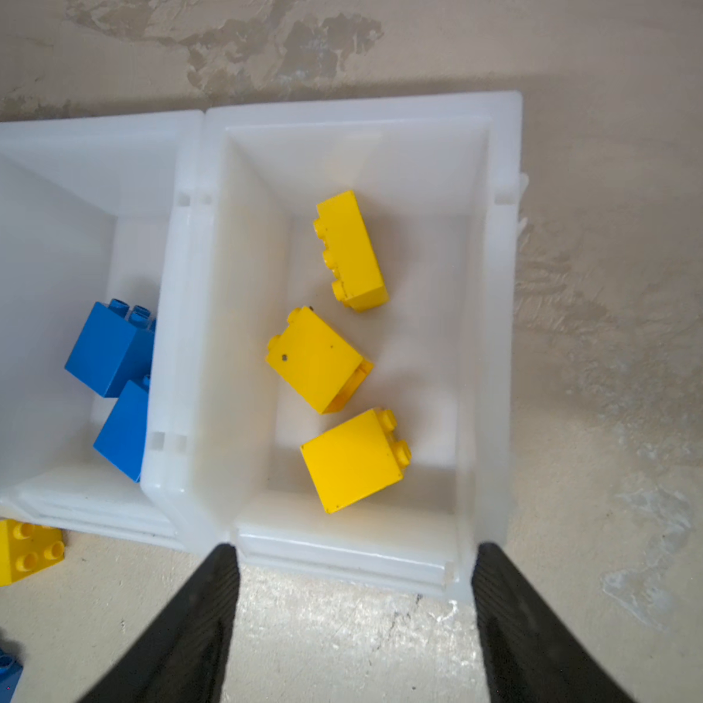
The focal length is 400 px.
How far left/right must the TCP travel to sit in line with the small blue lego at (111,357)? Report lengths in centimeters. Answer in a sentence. The off-center distance of the small blue lego at (111,357) from the gripper centerline is 12.5 cm left.
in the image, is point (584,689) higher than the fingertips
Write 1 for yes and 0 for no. 0.
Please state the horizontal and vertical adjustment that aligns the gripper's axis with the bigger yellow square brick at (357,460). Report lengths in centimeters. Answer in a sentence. To line the gripper up with the bigger yellow square brick at (357,460) in its own frame, it should move 0.2 cm right and 3.6 cm down.
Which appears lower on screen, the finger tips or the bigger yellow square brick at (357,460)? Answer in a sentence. In the photo, the finger tips appear lower than the bigger yellow square brick at (357,460).
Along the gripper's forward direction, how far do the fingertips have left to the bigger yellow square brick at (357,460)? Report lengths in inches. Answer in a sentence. The bigger yellow square brick at (357,460) lies ahead of the gripper tips, along the gripper axis, by 3.0 in.
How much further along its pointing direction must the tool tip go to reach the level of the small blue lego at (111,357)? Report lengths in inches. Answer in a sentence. The small blue lego at (111,357) lies ahead of the gripper tips, along the gripper axis, by 4.8 in.
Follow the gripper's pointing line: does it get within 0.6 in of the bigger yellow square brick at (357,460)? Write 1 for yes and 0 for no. 0
